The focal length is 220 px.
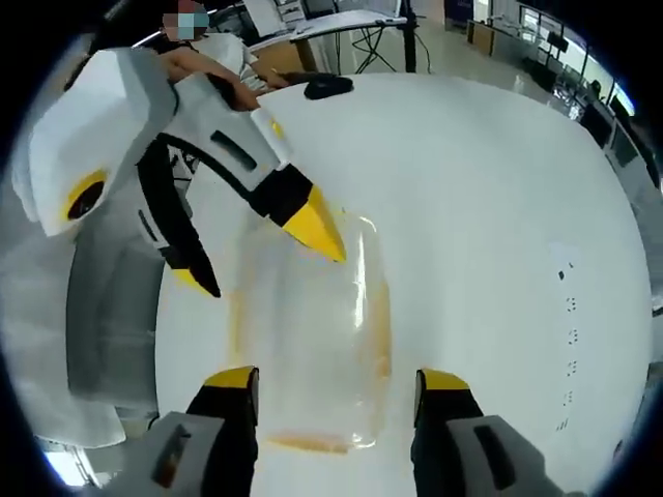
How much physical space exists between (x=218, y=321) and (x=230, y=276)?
5.8 centimetres

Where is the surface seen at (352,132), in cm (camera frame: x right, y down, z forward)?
(3.1, -20.4, 29.2)

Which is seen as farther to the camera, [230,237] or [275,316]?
[230,237]

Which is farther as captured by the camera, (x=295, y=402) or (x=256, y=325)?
(x=256, y=325)

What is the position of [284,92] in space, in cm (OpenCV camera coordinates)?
(-11.4, -40.9, 39.2)

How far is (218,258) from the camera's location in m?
0.266

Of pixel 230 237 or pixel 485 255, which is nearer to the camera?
pixel 485 255

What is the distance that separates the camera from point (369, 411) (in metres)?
0.175

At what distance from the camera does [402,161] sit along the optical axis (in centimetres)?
25.6

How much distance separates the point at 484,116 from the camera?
263 mm

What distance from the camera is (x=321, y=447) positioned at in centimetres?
16.9

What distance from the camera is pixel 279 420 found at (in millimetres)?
186

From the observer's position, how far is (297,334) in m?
0.214

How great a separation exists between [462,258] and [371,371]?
0.149m

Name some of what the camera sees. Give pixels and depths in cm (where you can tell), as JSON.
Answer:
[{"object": "person", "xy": [223, 57]}, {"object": "container", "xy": [312, 331], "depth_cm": 21.2}]

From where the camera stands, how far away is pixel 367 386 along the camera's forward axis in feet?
0.604

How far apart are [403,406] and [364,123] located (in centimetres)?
38.3

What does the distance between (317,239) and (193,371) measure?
10.25 inches
